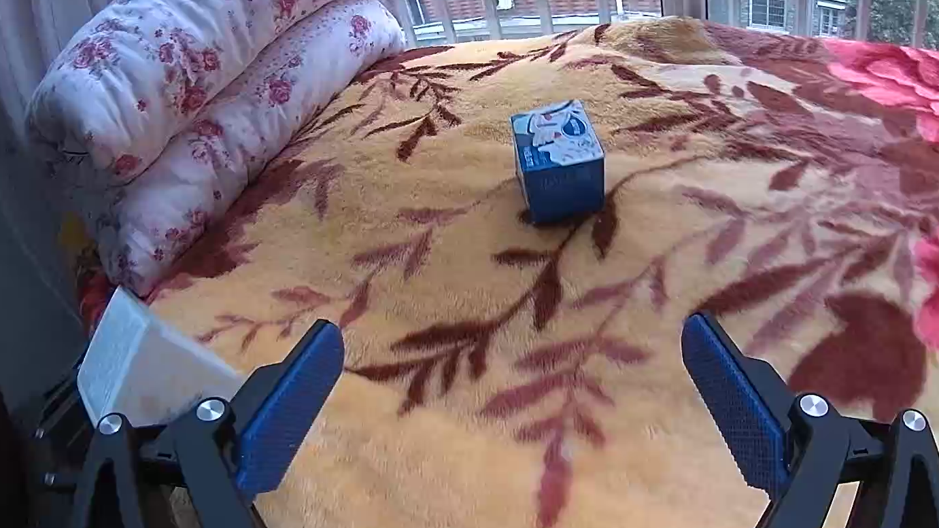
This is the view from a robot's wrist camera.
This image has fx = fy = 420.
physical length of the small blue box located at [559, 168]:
83 mm
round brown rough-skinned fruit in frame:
No
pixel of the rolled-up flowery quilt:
[223, 60]
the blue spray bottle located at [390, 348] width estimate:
Not visible
